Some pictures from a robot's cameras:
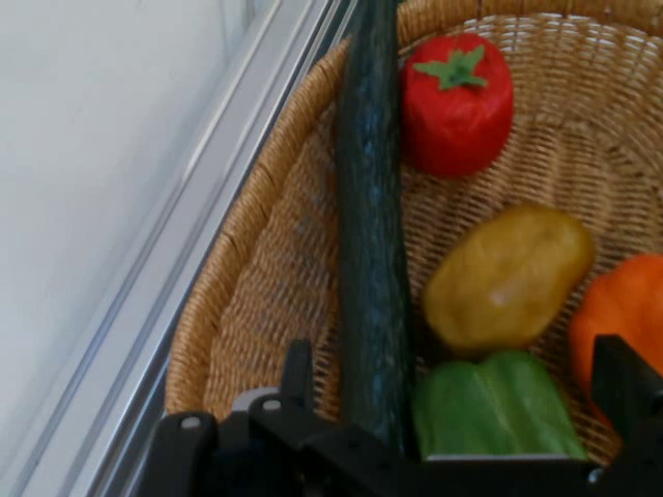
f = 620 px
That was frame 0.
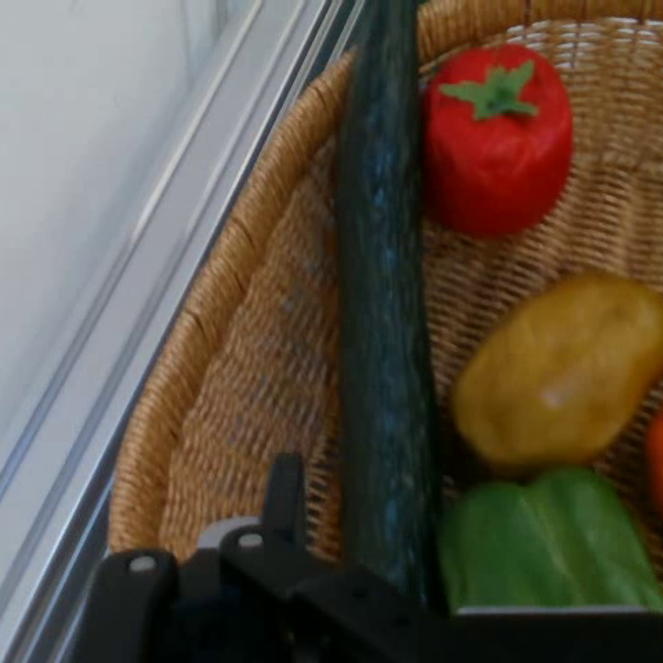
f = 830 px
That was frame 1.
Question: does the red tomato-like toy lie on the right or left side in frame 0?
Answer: Right.

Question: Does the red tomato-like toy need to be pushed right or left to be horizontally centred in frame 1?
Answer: Left.

